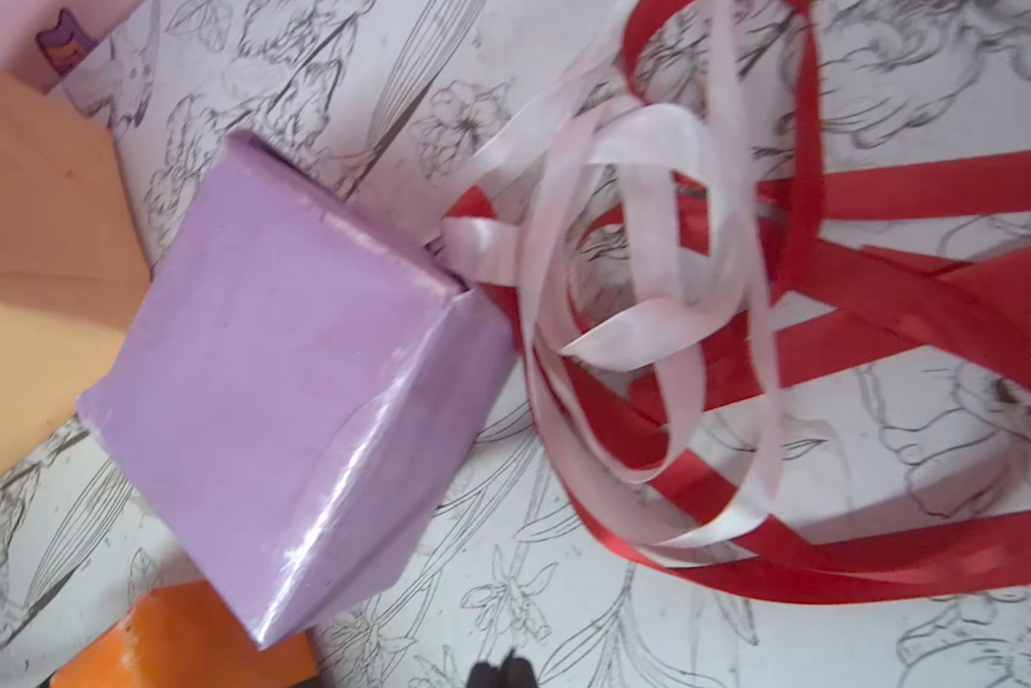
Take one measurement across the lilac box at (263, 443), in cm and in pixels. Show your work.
Real size ≈ 13.1 cm
Opposite edges: (196, 562), (386, 227)
Size in the image = sqrt((386 - 196)^2 + (562 - 227)^2) = 385 px
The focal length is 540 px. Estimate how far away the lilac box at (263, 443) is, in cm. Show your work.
Depth = focal length * real size / size in the image = 540 * 13.1 / 385 = 18.4 cm
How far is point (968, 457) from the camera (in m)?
0.174
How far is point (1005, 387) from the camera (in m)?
0.173
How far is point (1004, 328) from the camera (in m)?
0.167
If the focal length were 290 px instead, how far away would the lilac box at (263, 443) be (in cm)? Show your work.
Depth = focal length * real size / size in the image = 290 * 13.1 / 385 = 9.9 cm
